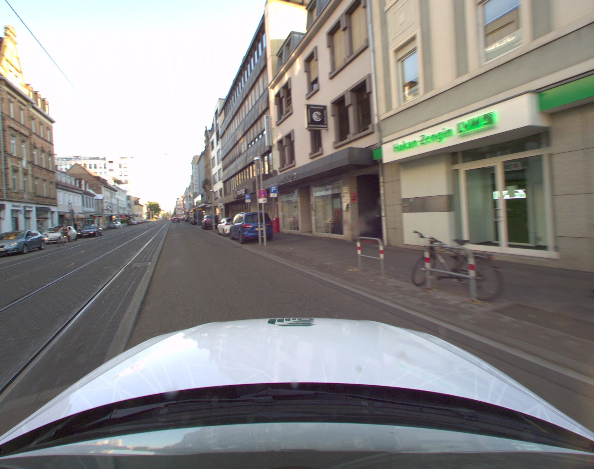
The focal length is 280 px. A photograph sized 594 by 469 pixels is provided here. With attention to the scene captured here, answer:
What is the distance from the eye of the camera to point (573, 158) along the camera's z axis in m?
5.84

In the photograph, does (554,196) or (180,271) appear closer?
(554,196)

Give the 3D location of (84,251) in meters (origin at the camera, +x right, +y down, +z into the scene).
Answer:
(-11.00, 0.87, 14.31)

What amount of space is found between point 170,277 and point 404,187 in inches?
317

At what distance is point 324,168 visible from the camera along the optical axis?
11939 millimetres

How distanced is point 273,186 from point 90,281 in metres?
11.2

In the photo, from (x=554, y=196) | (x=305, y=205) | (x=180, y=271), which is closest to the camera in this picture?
(x=554, y=196)

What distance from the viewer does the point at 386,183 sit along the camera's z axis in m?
10.8

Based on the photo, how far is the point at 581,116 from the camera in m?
5.63

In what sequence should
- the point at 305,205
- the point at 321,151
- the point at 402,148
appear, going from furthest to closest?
the point at 305,205, the point at 321,151, the point at 402,148

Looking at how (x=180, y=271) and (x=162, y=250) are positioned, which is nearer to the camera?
(x=180, y=271)

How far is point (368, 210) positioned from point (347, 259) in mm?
5483

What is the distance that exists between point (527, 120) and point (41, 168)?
48.6 meters

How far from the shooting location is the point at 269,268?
8.07 metres

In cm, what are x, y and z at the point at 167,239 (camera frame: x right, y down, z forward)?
(-937, 35, 2010)

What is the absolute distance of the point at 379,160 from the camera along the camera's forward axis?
35.5 feet

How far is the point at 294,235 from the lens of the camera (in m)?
17.3

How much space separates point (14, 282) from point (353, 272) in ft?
29.2

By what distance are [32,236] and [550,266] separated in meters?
24.6

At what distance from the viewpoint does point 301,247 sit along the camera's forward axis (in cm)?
1194

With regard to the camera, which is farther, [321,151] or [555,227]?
[321,151]

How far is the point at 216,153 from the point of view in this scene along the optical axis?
154 ft

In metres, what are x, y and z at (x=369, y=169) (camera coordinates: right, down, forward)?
(2.92, -2.64, 11.47)
